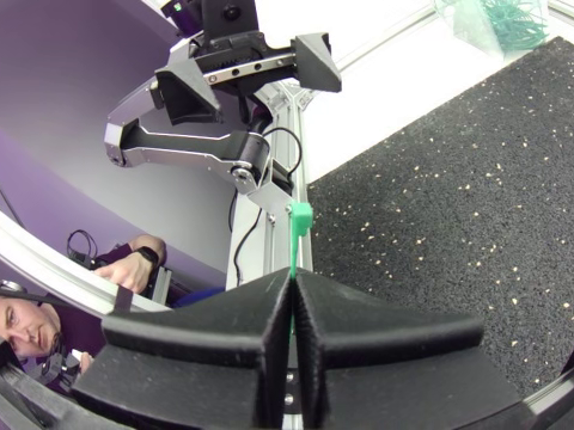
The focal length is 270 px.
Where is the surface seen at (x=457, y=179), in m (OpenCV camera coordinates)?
(0.212, -0.042, 0.289)

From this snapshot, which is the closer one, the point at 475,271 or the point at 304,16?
the point at 475,271

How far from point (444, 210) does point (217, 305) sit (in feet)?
1.004

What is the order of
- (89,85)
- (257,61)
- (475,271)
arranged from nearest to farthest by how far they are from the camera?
(257,61), (475,271), (89,85)

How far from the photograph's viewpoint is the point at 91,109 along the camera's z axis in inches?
50.85

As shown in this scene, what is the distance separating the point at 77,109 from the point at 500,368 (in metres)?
1.973

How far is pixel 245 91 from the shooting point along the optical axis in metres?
0.218

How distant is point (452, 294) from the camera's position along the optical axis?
0.770 feet

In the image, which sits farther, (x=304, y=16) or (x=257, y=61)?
(x=304, y=16)

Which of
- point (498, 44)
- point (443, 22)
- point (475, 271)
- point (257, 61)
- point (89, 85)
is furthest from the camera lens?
point (89, 85)

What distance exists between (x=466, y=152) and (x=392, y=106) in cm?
20.7

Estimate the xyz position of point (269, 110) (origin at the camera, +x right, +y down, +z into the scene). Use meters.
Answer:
(-0.051, -0.296, 0.730)

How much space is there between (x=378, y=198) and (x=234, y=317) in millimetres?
350

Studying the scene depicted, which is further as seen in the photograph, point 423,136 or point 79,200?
point 79,200

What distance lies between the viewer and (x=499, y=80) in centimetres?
28.8

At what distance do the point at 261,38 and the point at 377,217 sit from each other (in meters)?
0.265

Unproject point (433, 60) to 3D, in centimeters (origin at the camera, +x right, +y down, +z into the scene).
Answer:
(30.0, -31.6, 43.4)

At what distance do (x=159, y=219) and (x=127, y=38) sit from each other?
5.708 feet

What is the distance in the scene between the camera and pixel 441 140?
331 mm

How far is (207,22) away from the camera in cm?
18.3

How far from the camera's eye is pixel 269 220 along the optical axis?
0.484 meters

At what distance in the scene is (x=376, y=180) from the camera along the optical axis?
1.278ft

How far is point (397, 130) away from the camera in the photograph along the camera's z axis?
1.322ft
